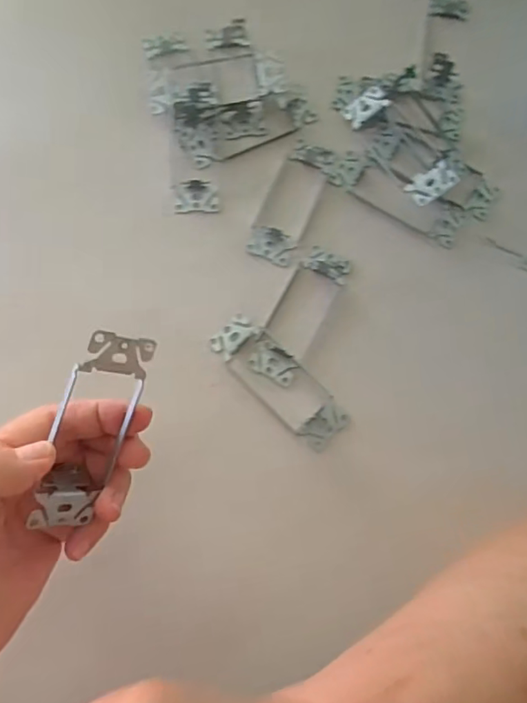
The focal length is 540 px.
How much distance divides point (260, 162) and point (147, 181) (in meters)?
0.09

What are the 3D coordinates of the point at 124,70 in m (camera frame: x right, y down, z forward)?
(-0.107, -0.215, 0.416)

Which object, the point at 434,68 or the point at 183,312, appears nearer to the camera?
the point at 183,312

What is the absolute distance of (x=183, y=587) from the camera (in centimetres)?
35.2

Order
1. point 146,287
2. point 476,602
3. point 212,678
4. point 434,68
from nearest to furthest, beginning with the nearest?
1. point 476,602
2. point 212,678
3. point 146,287
4. point 434,68

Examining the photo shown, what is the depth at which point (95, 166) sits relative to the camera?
39.5cm

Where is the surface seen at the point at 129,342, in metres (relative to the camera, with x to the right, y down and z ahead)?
(-0.063, -0.004, 0.256)

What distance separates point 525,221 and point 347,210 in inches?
5.34

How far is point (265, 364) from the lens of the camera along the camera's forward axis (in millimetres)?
372

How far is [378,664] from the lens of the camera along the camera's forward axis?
199 mm

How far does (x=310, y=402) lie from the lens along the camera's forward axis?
366mm

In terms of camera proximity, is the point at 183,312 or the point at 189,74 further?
the point at 189,74

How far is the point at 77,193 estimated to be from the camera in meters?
0.39

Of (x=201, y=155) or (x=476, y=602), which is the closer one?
(x=476, y=602)

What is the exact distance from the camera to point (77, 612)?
1.113ft

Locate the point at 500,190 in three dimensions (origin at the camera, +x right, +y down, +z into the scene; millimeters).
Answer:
(183, -124, 420)

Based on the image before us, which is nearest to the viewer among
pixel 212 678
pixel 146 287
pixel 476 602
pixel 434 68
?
pixel 476 602

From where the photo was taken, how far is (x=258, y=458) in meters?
0.36

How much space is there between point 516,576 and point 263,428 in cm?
17.7

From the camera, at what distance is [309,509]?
35.2cm

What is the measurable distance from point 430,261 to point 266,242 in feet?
0.41

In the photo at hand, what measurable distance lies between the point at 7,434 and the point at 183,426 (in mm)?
131

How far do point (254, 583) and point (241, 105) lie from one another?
0.34 meters
